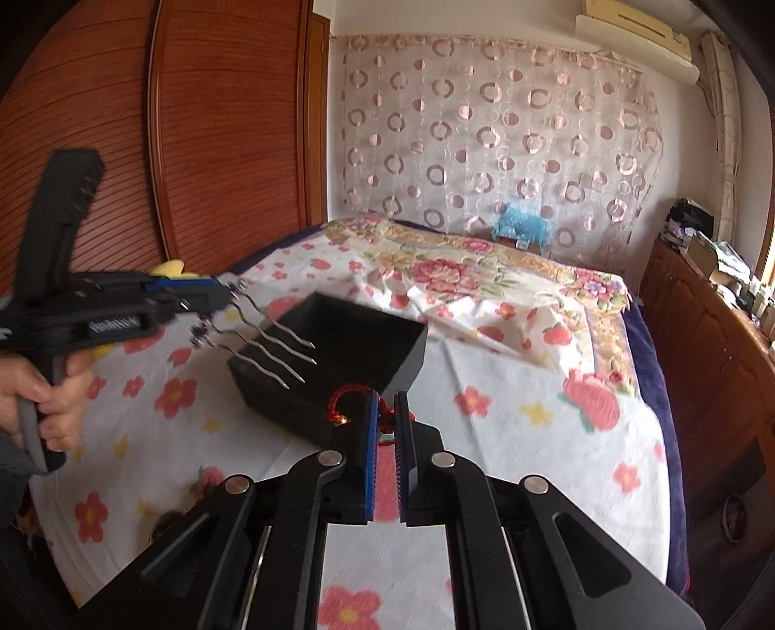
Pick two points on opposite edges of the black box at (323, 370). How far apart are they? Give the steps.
Physical size ≈ 14.6 cm
Edge pixels: (266, 417), (392, 314)
Size in the image = √((392 − 266)² + (417 − 314)²) = 163 px
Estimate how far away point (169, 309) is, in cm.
13.7
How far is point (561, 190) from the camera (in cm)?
154.1
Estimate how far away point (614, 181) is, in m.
1.293
